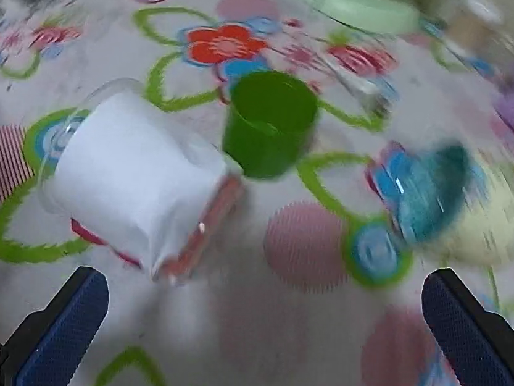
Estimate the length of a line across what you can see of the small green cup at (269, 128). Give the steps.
Physical span ≈ 6.5 cm
Endpoints: (261, 177), (279, 72)
Span in pixels = √((279 - 261)² + (177 - 72)²) = 107 px
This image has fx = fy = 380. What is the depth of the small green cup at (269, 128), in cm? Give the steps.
Distance from the camera = focal length × physical span / span in pixels = 380 × 6.5 / 107 = 23.1 cm
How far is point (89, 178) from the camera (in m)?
0.14
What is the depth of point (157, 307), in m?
0.17
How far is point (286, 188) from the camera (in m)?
0.23
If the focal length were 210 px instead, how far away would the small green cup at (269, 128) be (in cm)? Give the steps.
Distance from the camera = focal length × physical span / span in pixels = 210 × 6.5 / 107 = 12.8 cm
